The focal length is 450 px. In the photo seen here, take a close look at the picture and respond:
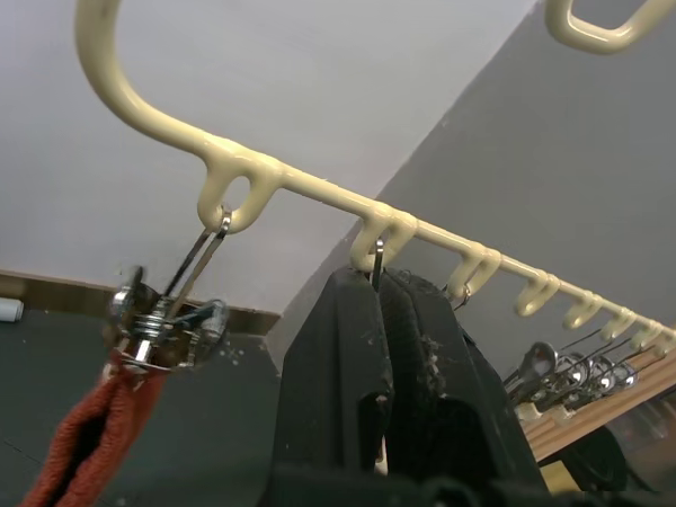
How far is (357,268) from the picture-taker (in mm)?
108

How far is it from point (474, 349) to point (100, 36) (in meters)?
0.089

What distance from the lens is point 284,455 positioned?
0.060 metres

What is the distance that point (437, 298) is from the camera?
0.083 meters

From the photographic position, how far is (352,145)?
826mm

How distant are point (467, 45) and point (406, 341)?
81.0cm

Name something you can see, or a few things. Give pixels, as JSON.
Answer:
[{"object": "brick-red sock", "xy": [79, 461]}]

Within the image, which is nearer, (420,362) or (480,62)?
(420,362)

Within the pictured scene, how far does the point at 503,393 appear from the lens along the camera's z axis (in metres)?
0.068

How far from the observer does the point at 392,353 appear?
0.075 metres

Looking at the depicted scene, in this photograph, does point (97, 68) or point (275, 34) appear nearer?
point (97, 68)

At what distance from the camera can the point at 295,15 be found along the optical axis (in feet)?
2.012

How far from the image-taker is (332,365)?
0.218ft

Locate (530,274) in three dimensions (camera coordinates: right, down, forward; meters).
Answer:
(0.072, 0.008, 0.164)

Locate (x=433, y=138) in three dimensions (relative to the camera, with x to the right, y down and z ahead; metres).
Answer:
(0.183, -0.222, 0.850)

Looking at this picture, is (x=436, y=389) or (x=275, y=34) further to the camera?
(x=275, y=34)

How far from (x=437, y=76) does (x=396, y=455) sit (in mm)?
812

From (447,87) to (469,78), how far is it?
0.043m
